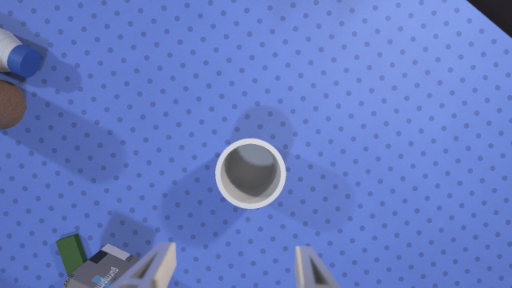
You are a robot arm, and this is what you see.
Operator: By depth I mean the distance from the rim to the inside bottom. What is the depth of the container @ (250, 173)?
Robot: roughly 5.9 cm
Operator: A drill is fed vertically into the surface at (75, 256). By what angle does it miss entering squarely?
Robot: roughly 1°
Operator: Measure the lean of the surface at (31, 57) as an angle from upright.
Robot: roughly 0°
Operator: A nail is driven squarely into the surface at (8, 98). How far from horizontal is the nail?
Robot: roughly 1°
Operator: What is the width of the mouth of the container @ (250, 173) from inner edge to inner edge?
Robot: roughly 5.5 cm
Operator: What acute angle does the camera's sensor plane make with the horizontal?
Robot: roughly 3°
